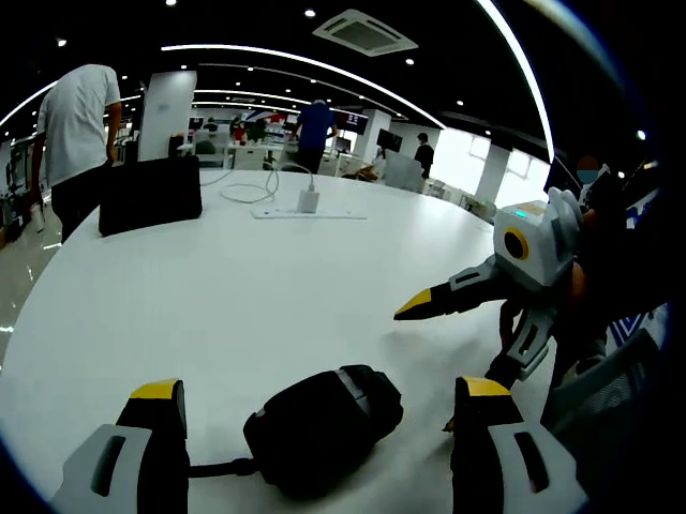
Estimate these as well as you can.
**Question:** What's the distance from my viewpoint to the surface at (198, 108) in cm? Tell me briefly.
**Answer:** Close to 431.3 cm.

**Question:** If I'm looking through this camera, how far away is the surface at (276, 172) in cm? Tell me briefly.
**Answer:** Maybe 94.3 cm.

**Question:** Is the surface at (294, 192) set back farther from the camera than the surface at (214, 103)? Return a boolean.
**Answer:** false

**Question:** distance camera the surface at (408, 446)
(in cm) Tell me briefly.
**Answer:** About 13.7 cm from the camera.

